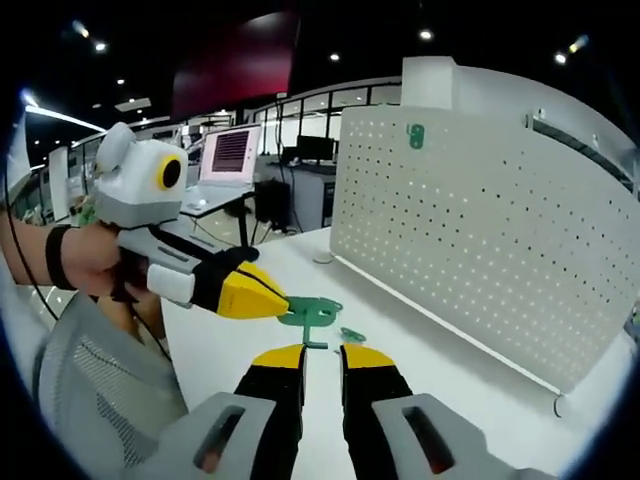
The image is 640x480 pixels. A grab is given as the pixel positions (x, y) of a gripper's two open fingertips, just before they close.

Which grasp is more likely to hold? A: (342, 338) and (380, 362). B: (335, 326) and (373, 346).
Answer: B

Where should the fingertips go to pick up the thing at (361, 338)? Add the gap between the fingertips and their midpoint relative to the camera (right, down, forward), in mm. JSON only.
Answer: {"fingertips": [[345, 346], [357, 328]], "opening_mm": 44, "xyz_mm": [46, 143, 314]}

